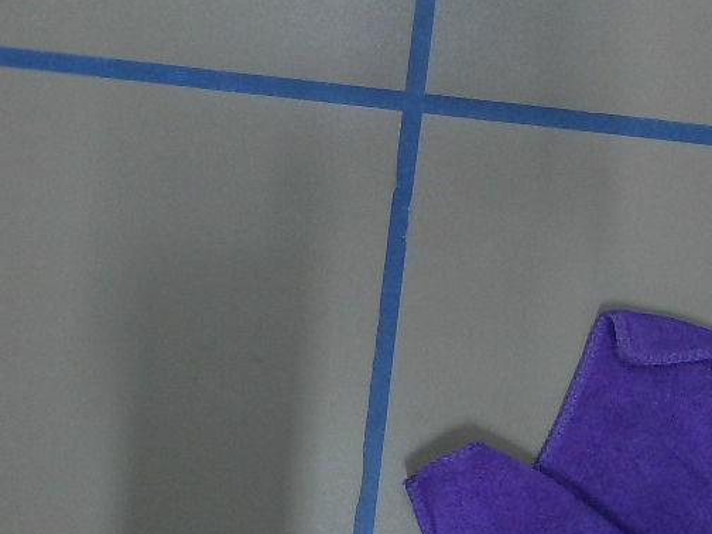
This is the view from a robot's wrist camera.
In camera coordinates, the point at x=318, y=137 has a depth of 13.2 in.
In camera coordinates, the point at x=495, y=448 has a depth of 13.1 in.
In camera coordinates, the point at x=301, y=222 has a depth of 13.2 in.
